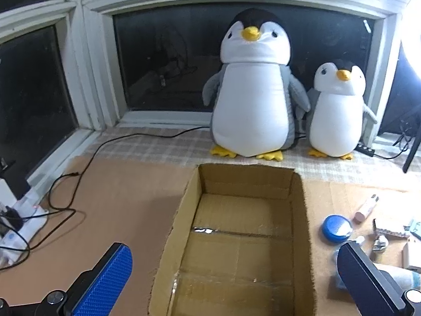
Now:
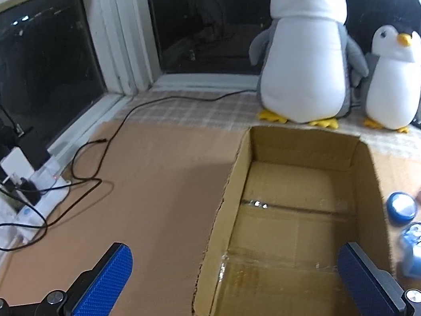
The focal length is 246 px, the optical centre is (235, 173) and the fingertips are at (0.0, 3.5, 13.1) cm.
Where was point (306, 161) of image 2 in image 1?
[248, 192]
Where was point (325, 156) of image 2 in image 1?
[265, 187]
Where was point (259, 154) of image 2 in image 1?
[208, 188]
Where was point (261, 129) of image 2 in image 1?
[208, 166]
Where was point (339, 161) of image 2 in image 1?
[278, 191]
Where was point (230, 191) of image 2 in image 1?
[179, 220]
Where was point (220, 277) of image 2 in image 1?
[174, 290]
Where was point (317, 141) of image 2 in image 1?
[257, 175]
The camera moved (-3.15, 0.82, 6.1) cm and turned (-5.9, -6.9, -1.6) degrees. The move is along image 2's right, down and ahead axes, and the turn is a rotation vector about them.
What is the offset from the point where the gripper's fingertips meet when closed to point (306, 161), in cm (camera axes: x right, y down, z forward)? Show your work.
Same point in image 1: (248, 192)
Lens distortion: too large to triangulate
Depth ~ 34.8 cm
Right of the camera ~ 10.4 cm
Down from the camera ~ -1.7 cm
From the fingertips = (right, down, depth) - fingertips = (10.4, -1.7, 34.8) - (0.0, 3.5, 13.1) = (10.4, -5.2, 21.7) cm
Between the fingers? no
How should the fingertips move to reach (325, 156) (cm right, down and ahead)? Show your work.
Same point in image 1: (265, 187)
Lens distortion: too large to triangulate
Depth ~ 33.8 cm
Right of the camera ~ 13.1 cm
Down from the camera ~ -2.4 cm
From the fingertips = (right, down, depth) - fingertips = (13.1, -2.4, 33.8) - (0.0, 3.5, 13.1) = (13.1, -5.9, 20.7) cm
Between the fingers? no
